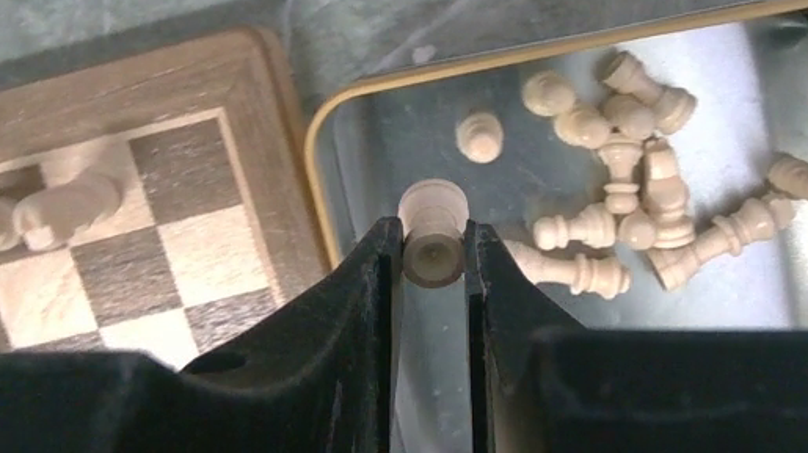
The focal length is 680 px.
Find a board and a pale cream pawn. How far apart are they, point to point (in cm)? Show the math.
Board: at (162, 281), depth ≈ 23.1 cm
Pale cream pawn: at (763, 217), depth ≈ 24.3 cm
Offset across the image ≈ 21.1 cm
Depth offset = 24.3 - 23.1 = 1.2 cm
Distance = √(offset across the image² + depth offset²) = √(21.1² + 1.2²) = 21.1 cm
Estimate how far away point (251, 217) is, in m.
0.23
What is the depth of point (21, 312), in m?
0.23
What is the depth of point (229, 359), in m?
0.07
